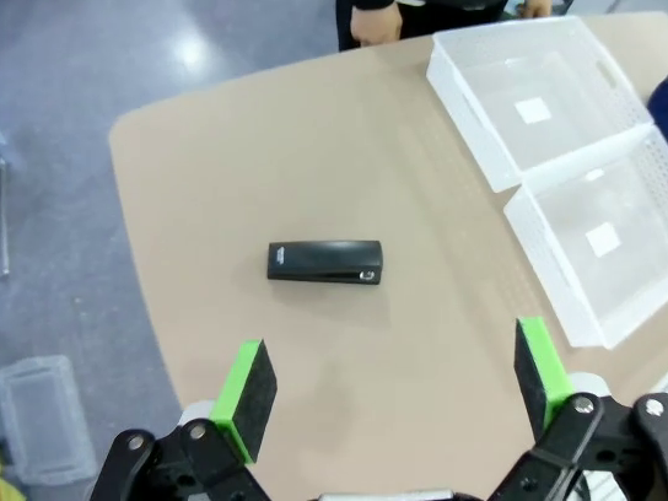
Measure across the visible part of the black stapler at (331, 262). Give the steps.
Real span ≈ 11.2 cm
Endpoints: (268, 262), (382, 262)
Span in pixels = 382 - 268 = 114 px
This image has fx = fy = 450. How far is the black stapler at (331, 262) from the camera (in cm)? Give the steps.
Depth = focal length · real span / span in pixels = 450 · 11.2 / 114 = 44.2 cm
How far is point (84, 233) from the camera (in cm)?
130.0
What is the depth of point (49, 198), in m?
1.320
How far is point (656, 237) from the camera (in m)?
0.564
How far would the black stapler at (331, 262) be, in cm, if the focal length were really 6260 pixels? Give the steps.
Depth = focal length · real span / span in pixels = 6260 · 11.2 / 114 = 615.0 cm
